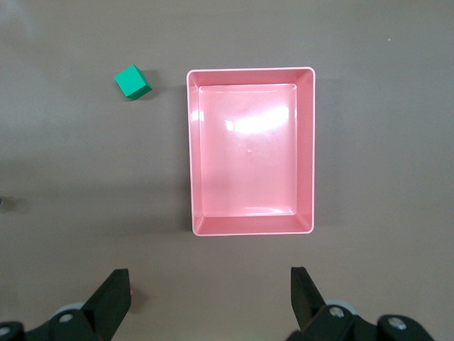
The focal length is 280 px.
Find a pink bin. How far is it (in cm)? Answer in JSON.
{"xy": [192, 155], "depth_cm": 54.6}
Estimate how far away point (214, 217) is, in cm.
64.3
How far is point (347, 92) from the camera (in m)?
0.604
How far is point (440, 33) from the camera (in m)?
0.586
